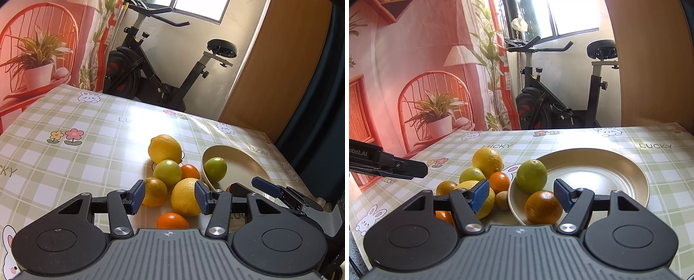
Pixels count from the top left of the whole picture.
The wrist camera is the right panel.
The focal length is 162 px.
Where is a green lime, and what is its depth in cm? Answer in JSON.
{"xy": [531, 173], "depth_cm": 20.7}
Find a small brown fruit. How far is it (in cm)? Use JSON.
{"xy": [503, 200], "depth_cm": 19.8}
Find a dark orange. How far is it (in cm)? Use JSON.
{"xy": [543, 208], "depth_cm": 15.0}
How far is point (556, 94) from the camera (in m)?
1.38
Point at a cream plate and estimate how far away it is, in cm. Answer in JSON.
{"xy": [618, 172], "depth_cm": 21.0}
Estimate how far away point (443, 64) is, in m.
0.67
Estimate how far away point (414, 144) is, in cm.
61.2
